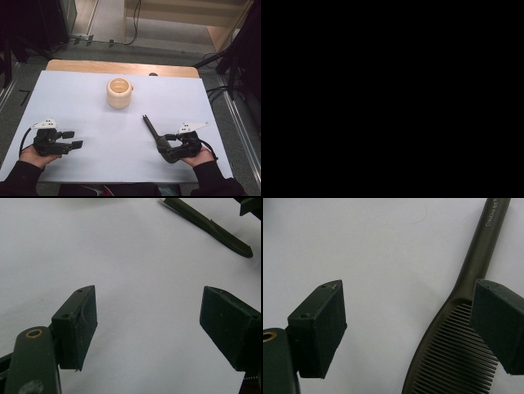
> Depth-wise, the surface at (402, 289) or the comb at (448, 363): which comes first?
comb at (448, 363)
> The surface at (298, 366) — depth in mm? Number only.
74
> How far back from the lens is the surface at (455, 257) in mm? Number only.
175
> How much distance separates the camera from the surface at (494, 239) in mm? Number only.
158
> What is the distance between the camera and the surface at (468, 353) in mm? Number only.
129
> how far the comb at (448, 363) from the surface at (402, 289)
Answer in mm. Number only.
73
